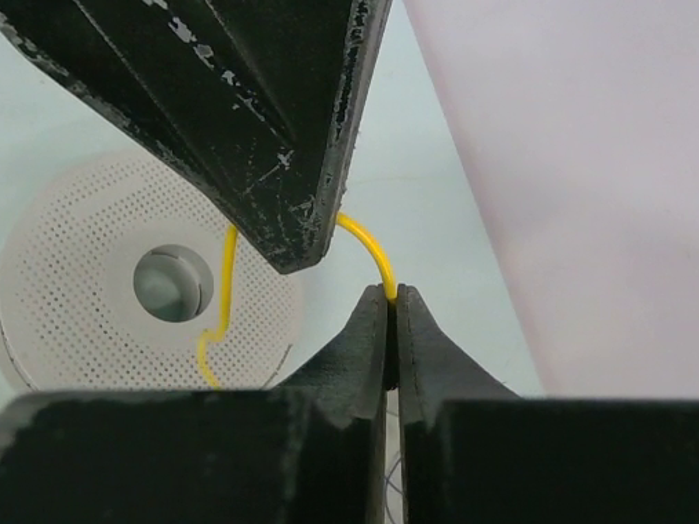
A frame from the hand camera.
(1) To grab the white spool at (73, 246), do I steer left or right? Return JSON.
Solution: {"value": "left"}
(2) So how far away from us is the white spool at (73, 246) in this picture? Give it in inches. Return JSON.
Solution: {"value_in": 13.0}
